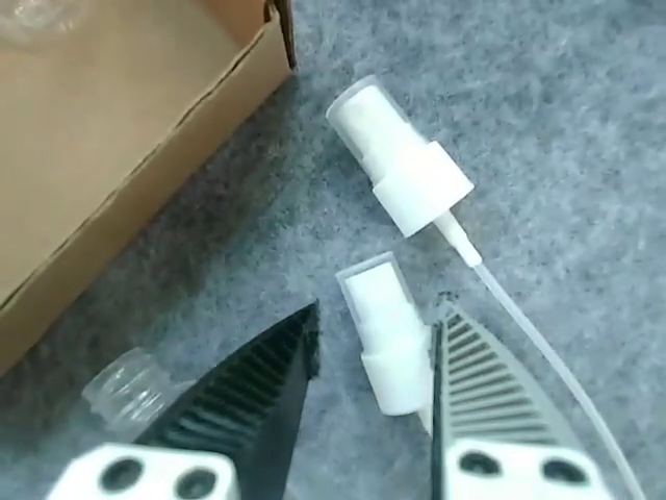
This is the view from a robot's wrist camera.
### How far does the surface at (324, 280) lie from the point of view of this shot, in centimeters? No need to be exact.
roughly 14 cm

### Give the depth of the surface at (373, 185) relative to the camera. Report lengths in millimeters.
roughly 141 mm

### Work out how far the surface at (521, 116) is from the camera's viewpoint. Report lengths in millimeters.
roughly 139 mm

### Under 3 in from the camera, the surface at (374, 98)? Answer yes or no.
no

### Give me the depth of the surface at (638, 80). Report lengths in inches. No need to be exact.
roughly 5 in

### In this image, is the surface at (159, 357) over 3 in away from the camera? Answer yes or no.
yes

